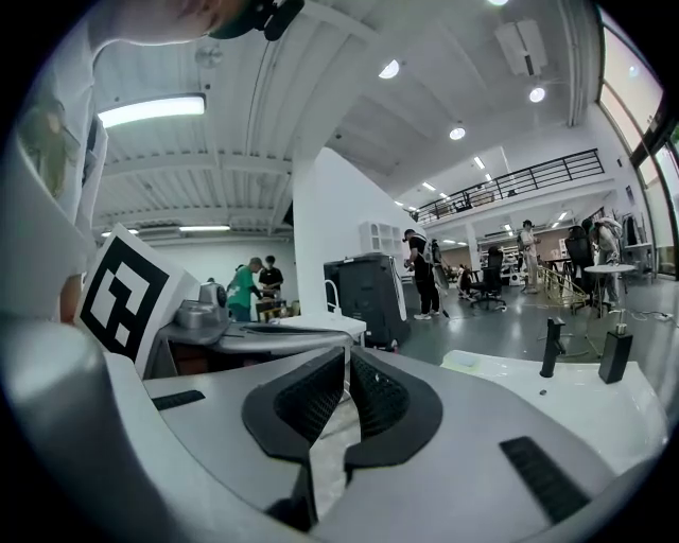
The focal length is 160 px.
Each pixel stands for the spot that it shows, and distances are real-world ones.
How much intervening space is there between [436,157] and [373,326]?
6014mm

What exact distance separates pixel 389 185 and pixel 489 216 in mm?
3971

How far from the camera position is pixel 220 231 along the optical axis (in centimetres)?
358.7

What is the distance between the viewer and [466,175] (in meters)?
4.343

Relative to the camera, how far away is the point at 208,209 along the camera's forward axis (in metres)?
2.688

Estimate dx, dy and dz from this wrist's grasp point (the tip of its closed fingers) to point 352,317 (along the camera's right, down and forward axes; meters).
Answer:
(0.068, 0.436, 1.505)

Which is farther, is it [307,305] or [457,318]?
[457,318]

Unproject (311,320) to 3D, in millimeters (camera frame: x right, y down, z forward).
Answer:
(-292, 417, 1269)

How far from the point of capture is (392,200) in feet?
11.916

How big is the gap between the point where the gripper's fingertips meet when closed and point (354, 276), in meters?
1.505

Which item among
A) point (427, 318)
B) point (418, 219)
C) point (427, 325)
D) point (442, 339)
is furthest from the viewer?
point (418, 219)

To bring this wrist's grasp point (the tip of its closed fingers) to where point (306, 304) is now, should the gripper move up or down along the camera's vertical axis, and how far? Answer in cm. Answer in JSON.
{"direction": "down", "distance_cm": 30.9}

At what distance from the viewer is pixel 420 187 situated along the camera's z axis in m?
5.767

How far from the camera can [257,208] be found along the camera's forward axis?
10.497ft

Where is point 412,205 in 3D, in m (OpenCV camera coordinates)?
(2.837, -2.832, 6.418)

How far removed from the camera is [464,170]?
4.304 metres

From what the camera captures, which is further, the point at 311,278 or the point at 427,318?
the point at 427,318

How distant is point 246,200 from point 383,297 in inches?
126.78

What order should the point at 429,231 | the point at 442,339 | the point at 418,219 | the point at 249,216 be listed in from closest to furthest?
the point at 442,339 → the point at 249,216 → the point at 429,231 → the point at 418,219

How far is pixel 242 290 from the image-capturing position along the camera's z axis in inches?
86.92

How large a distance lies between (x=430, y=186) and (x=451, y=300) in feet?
15.596

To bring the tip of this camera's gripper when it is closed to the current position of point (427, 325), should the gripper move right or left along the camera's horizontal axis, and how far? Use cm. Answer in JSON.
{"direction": "right", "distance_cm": 114.9}

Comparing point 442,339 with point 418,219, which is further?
point 418,219

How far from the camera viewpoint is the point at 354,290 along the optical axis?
1604 millimetres

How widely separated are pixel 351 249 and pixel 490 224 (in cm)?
457.4

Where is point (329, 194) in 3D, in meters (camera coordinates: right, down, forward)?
(-0.303, -1.317, 2.627)

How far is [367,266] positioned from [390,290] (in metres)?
0.354
